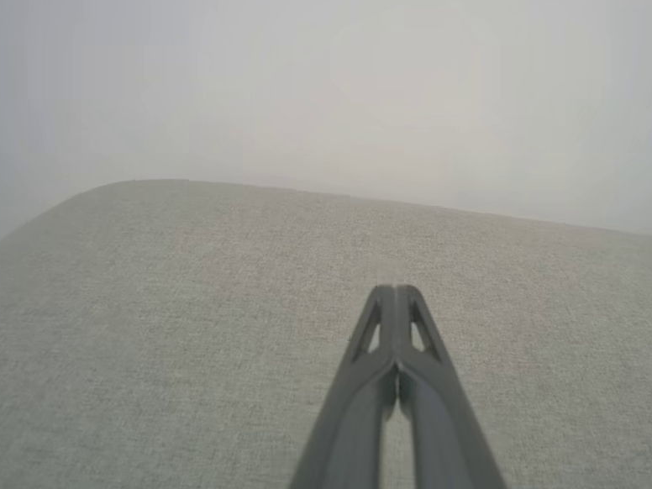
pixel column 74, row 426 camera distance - 237 mm
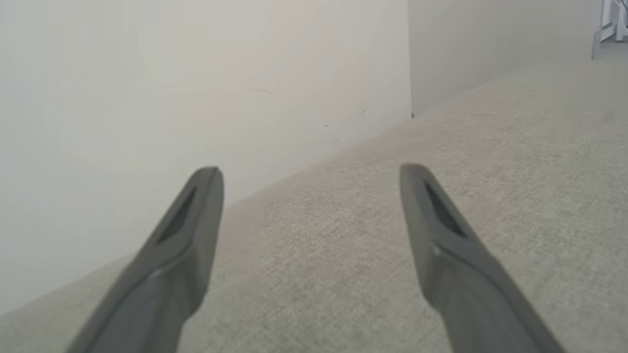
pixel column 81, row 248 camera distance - 341 mm
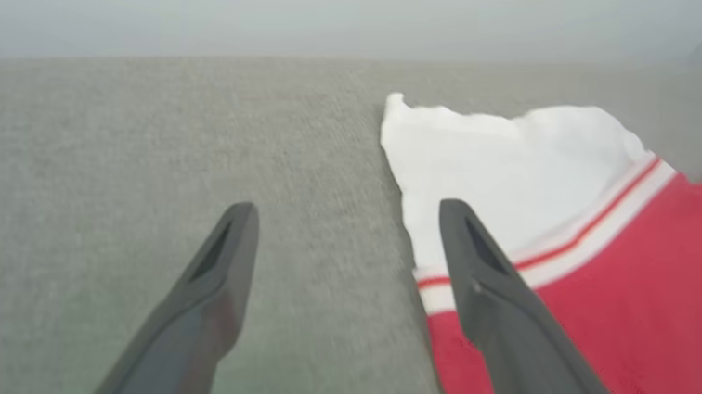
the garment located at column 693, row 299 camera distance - 230 mm
